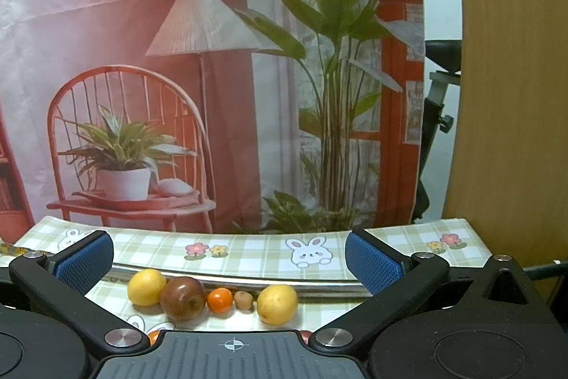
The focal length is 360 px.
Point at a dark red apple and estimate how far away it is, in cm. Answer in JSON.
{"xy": [183, 299], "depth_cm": 45.0}
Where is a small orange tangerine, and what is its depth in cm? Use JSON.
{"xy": [220, 300], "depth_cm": 47.1}
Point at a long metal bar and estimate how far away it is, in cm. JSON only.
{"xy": [323, 286], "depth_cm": 47.3}
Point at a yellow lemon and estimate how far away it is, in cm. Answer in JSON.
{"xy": [147, 287], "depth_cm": 47.8}
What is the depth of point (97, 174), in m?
0.86
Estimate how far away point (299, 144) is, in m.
0.79
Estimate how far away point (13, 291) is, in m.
0.08
